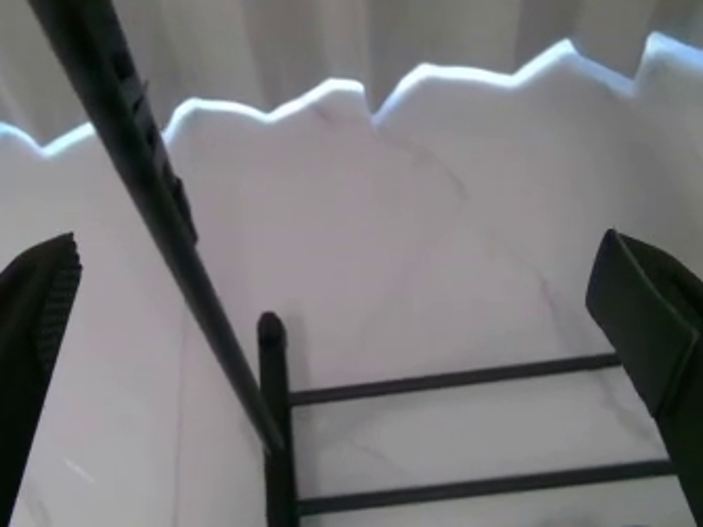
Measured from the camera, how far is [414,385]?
0.89 metres

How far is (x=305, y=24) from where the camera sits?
106.5cm

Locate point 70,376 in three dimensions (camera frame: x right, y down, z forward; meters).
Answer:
(-0.388, 0.157, 0.905)

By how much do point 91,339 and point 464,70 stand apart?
0.73 metres

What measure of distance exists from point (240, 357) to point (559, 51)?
0.81 m

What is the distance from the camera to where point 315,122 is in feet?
3.75

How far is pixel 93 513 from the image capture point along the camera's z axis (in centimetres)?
80.2

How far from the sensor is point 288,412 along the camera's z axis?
86.9cm

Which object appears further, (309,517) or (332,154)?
(332,154)

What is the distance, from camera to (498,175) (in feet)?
3.49

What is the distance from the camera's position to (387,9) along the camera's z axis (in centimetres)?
103.0

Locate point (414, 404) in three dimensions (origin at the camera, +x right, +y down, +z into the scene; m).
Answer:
(0.076, 0.178, 0.874)

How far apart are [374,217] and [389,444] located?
349 millimetres

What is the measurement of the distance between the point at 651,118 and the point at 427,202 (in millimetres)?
381

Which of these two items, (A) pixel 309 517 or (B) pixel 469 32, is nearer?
(A) pixel 309 517

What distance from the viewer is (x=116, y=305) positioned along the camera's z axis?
0.97 meters

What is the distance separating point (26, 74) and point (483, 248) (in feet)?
2.49

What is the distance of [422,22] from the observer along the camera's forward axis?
3.507ft

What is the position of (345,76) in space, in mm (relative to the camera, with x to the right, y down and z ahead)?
(-14, -308, 1139)

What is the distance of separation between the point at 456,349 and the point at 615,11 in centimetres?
57.9
